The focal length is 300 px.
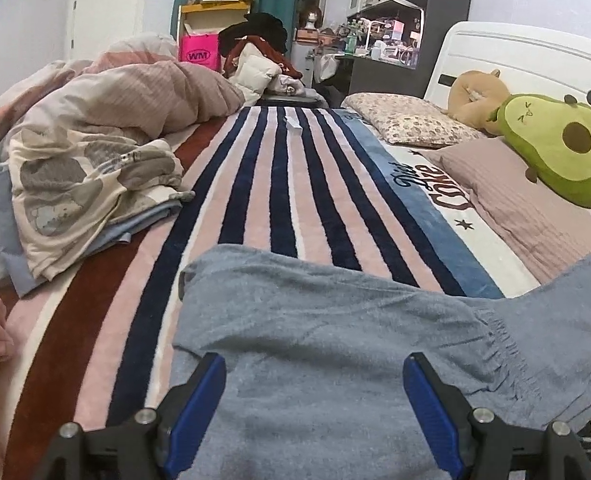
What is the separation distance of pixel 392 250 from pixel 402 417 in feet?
0.845

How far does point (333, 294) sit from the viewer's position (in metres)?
0.224

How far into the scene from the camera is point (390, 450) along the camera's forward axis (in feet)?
0.426

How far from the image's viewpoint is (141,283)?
29.1 cm

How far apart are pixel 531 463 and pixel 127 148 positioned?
58.8cm

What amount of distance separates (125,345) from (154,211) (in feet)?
0.687

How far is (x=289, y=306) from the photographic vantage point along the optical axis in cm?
20.5

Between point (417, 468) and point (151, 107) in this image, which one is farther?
point (151, 107)

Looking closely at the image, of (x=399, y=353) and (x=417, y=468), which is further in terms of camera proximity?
(x=399, y=353)

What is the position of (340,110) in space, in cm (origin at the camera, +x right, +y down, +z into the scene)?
(18.9, -58.4, 121.0)

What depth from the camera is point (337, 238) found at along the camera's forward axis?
0.391 meters

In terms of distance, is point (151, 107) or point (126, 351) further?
point (151, 107)

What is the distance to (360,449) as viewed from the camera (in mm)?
132

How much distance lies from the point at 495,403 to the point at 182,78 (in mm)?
897

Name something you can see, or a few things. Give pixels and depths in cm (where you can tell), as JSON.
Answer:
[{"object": "striped blanket", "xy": [298, 195], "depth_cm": 49.8}, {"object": "avocado plush", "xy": [562, 147]}, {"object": "white headboard", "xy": [557, 66]}, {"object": "gathered elastic waistband", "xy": [504, 354], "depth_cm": 20.9}]

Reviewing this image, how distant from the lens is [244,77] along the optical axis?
1.680 metres

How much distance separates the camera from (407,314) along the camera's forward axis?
22.8 cm

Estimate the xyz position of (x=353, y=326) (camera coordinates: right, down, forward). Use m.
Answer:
(0.042, 0.063, 0.206)
